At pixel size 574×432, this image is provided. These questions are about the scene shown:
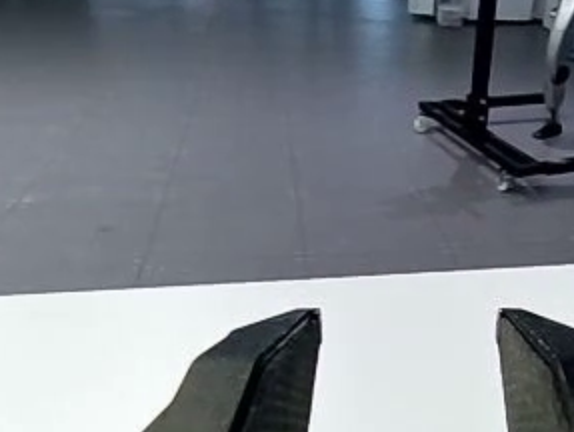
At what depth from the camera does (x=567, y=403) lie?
62 millimetres

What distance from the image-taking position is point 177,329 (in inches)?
17.77

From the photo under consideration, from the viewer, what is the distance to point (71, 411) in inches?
15.29

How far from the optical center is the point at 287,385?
0.083 metres

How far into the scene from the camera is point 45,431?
375 mm
